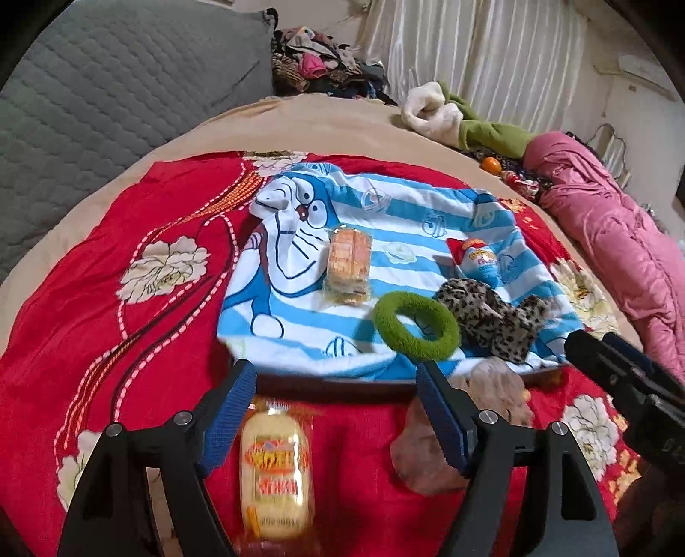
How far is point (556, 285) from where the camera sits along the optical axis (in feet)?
0.73

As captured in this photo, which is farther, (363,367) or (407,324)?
(407,324)

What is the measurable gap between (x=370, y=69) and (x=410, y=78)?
0.37 metres

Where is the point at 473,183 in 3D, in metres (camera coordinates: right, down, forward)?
(0.324, -0.265, 0.537)

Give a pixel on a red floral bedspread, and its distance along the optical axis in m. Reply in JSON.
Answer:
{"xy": [129, 343], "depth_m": 0.161}

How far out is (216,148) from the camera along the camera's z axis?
1.532ft

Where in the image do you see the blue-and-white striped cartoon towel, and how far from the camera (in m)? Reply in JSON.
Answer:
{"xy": [385, 206], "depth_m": 0.309}

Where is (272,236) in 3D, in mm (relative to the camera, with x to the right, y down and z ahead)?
(-55, -48, 213)

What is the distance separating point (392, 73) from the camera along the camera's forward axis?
166.7 centimetres

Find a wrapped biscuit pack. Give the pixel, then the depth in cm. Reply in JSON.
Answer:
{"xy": [348, 266], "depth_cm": 22.9}

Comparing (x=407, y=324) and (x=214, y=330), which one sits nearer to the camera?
(x=214, y=330)

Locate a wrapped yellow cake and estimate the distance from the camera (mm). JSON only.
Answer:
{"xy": [274, 471], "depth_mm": 116}

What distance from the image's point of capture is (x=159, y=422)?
133 mm

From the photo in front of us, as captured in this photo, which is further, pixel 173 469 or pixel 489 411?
pixel 489 411

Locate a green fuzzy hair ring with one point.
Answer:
(415, 326)

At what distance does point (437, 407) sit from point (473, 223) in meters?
0.31

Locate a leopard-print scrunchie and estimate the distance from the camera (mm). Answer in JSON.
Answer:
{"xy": [492, 321], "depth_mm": 195}

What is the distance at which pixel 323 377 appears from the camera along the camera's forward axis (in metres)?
0.15

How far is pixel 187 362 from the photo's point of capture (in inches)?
6.72

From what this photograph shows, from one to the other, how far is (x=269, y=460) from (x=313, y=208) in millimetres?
257

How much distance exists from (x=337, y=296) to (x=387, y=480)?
0.15m

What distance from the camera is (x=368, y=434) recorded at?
0.16 meters

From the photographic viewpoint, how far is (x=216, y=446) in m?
0.07
